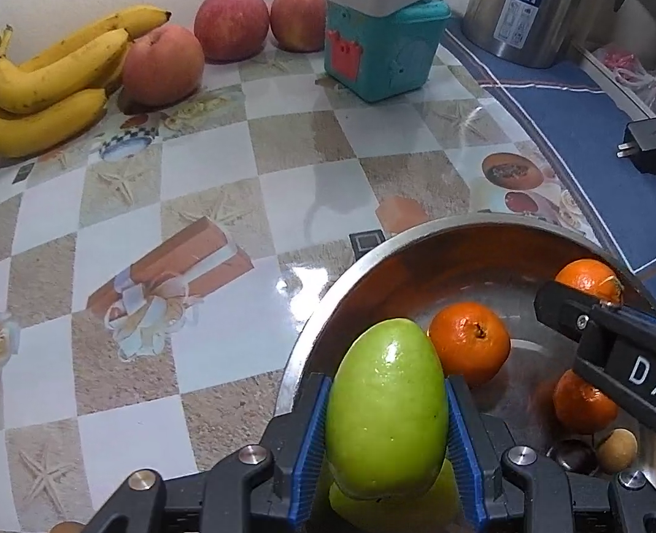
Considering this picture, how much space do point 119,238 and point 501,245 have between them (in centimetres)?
23.0

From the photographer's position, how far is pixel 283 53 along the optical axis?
332 mm

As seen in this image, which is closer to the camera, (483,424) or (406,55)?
(483,424)

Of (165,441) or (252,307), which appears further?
(252,307)

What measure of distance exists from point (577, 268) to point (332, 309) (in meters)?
0.11

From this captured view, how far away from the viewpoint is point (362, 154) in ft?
0.83

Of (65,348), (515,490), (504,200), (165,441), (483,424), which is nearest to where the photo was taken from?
(515,490)

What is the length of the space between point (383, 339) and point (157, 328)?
13.7cm

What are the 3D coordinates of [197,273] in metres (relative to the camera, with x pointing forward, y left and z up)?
(0.203, 0.074, -0.003)

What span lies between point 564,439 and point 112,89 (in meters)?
0.45

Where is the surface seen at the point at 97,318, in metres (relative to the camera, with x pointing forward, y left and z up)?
(0.189, 0.136, -0.028)

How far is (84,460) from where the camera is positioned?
5.86 inches

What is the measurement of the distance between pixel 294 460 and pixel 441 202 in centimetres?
19.4

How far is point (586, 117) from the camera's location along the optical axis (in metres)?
0.31

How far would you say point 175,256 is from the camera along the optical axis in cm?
20.8

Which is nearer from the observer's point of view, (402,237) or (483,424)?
(483,424)

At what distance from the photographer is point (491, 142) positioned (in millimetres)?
268

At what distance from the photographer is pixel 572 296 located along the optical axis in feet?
0.40

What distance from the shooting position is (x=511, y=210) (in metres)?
0.23

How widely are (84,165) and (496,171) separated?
31.7 cm

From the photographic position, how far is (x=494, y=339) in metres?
0.15

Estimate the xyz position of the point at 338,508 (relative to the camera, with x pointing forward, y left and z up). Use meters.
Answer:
(0.128, -0.001, -0.096)

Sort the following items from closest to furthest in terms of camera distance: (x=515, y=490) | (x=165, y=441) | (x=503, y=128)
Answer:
(x=515, y=490)
(x=165, y=441)
(x=503, y=128)
